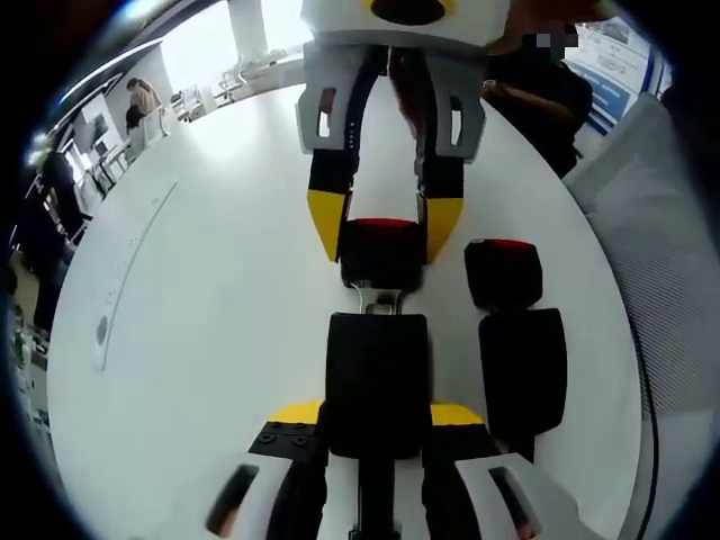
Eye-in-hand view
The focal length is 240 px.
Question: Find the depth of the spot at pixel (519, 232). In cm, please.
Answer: 17.6 centimeters

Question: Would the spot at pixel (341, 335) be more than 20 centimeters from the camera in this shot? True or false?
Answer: false

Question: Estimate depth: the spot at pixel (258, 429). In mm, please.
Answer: 111 millimeters

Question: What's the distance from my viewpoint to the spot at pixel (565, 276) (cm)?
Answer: 15.5 centimeters

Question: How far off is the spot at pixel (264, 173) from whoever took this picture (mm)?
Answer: 219 millimeters

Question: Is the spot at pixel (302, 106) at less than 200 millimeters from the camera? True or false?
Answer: true

